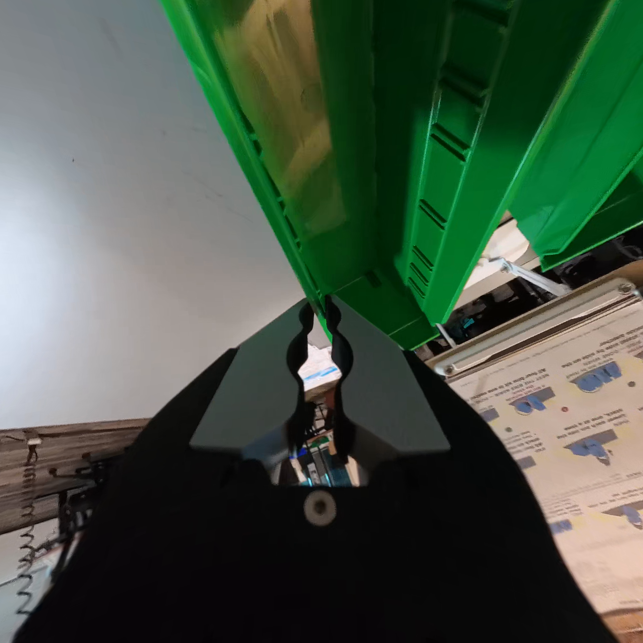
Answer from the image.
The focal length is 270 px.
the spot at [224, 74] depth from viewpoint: 66 millimeters
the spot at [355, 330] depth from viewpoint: 104 millimeters
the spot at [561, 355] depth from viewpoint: 307 millimeters
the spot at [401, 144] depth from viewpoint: 138 millimeters
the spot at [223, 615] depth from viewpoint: 38 millimeters
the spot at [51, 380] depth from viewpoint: 288 millimeters
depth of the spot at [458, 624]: 38 millimeters
